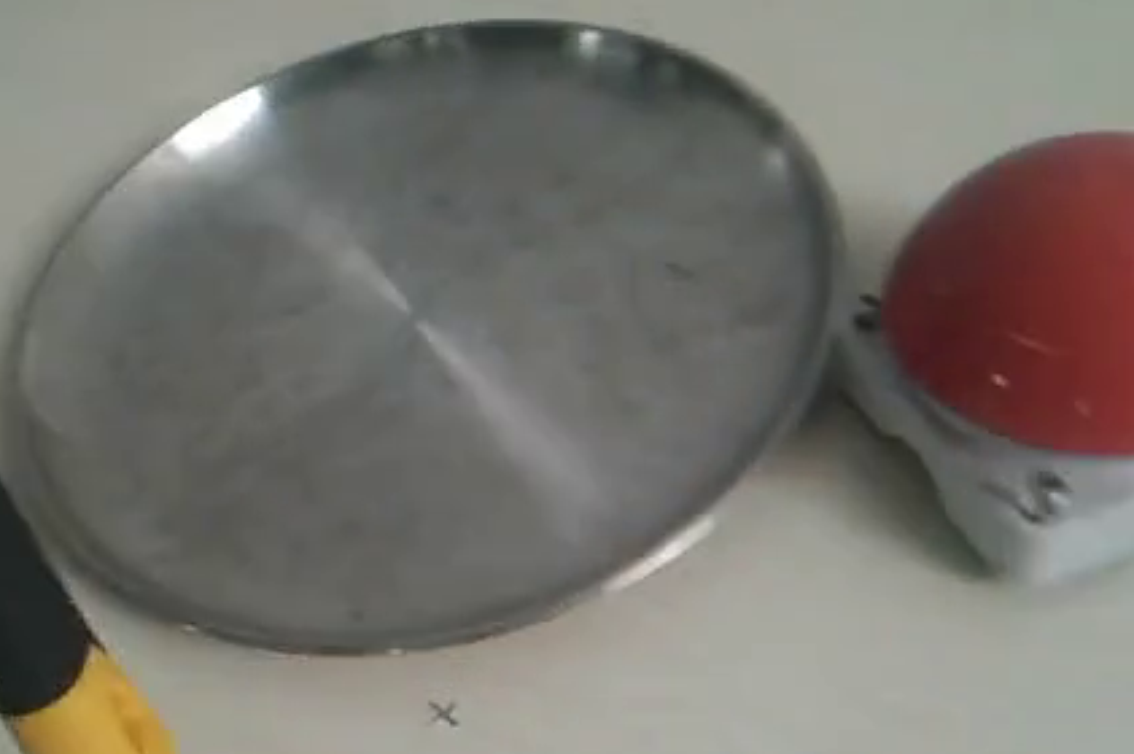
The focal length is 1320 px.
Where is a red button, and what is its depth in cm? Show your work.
Position in the image: (1081, 294)
Edge pixels: (1074, 135), (1074, 451)
Span in the image = 451 - 135 = 316 px
True span ~ 7.5 cm
Distance from the camera = focal length * true span / span in the image = 1320 * 7.5 / 316 = 31.3 cm
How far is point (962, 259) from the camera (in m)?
0.312
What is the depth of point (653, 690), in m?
0.333
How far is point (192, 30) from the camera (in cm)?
55.8
